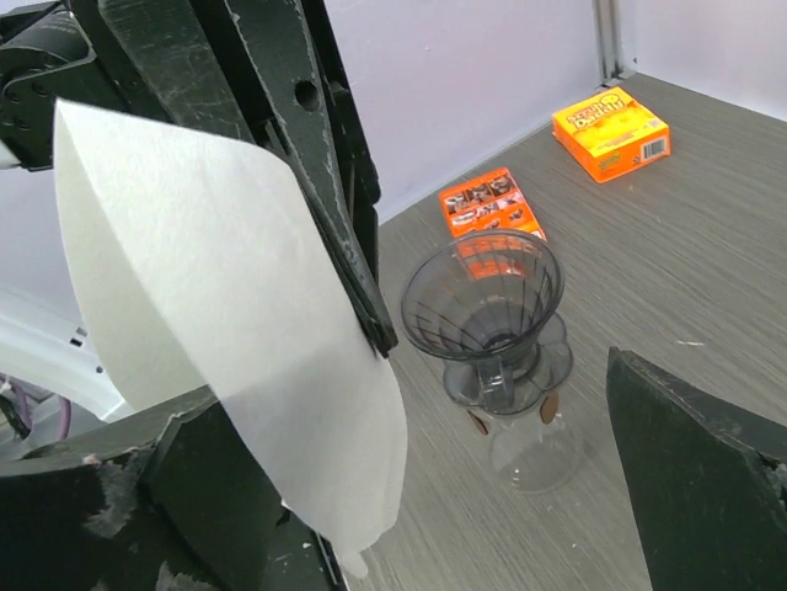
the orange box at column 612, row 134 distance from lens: 68.5 cm
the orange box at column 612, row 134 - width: 11.6 cm
